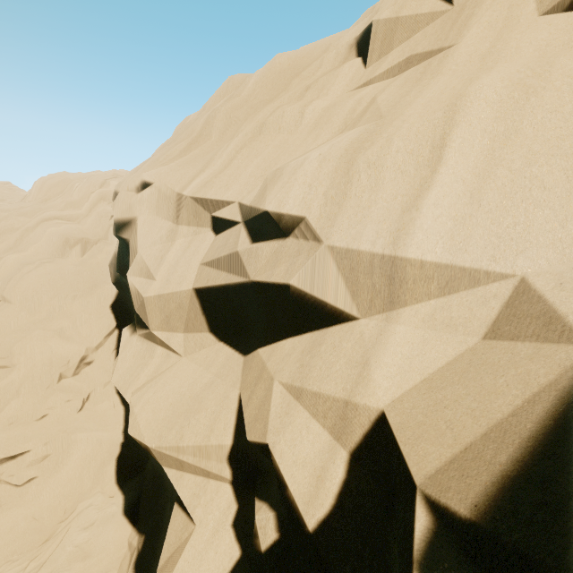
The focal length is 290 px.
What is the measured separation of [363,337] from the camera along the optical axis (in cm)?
239

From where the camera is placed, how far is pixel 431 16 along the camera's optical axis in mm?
4191

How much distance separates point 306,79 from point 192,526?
7.35 m

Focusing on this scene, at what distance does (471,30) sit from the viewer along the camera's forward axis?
11.0ft

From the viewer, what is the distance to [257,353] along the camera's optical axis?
11.2 feet

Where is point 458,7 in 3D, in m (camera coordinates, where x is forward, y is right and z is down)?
(3.90, 2.35, -3.80)

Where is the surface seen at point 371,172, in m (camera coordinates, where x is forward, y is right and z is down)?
(2.63, 0.78, -1.05)

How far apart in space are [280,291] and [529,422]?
2.07m

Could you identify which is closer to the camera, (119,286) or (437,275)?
(437,275)

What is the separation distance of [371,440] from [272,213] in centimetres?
224

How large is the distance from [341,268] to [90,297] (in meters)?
14.2

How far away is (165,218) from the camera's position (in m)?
5.40

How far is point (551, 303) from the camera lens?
162cm

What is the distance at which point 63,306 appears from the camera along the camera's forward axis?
41.2 feet

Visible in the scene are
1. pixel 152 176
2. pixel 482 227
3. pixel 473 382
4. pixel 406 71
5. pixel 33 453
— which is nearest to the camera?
pixel 473 382

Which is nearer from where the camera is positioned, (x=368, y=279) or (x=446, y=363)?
(x=446, y=363)

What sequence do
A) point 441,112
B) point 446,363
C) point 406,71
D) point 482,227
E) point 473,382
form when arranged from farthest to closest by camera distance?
point 406,71
point 441,112
point 482,227
point 446,363
point 473,382

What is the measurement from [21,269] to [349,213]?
15.9m

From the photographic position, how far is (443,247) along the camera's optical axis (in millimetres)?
2135

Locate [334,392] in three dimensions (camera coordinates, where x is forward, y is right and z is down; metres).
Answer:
(2.26, 0.38, 0.84)

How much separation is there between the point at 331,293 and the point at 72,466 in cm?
1468

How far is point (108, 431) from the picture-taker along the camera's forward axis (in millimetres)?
12445

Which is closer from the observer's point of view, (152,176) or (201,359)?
(201,359)
